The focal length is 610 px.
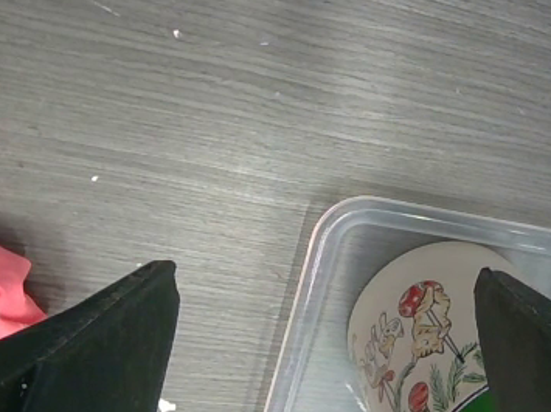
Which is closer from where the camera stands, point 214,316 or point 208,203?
point 208,203

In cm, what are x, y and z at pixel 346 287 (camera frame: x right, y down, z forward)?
(3.7, 4.1, 30.9)

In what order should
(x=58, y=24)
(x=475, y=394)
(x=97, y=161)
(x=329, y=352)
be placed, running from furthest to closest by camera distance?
(x=329, y=352) > (x=97, y=161) > (x=58, y=24) > (x=475, y=394)

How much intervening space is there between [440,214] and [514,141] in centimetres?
5.1

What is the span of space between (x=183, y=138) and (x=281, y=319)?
105 mm

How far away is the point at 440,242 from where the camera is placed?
0.30m

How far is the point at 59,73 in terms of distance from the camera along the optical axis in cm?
25.8

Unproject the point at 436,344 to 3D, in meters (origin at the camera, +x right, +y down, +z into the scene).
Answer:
(0.063, 0.054, 0.233)

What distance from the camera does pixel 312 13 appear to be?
25.9cm

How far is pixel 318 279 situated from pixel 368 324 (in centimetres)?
3.4

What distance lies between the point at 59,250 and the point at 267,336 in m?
0.11

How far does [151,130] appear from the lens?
10.64 inches

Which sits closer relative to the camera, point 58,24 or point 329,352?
point 58,24

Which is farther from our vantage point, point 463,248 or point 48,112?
point 463,248

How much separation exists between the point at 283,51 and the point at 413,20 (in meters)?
0.06

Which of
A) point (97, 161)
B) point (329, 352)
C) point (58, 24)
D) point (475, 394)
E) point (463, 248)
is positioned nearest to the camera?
point (475, 394)

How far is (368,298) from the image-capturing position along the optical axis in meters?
0.30

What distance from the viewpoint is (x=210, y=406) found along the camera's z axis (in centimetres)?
32.6

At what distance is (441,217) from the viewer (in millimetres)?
299

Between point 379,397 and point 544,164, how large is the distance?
14.3cm

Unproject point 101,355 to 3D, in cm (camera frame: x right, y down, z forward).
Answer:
(-2.9, 2.5, 10.4)

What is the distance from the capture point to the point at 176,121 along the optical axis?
0.27 m

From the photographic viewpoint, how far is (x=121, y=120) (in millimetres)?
267
